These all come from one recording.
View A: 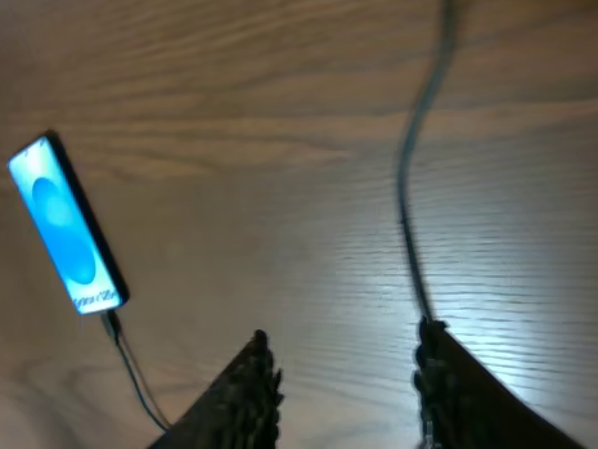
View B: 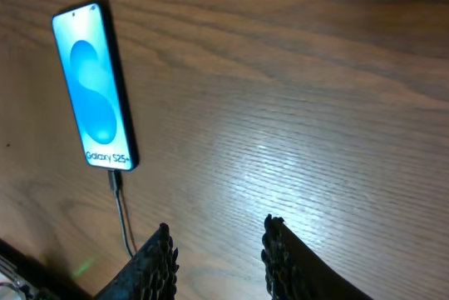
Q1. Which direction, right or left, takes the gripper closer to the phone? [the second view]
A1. Left.

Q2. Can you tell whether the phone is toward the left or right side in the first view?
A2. Left.

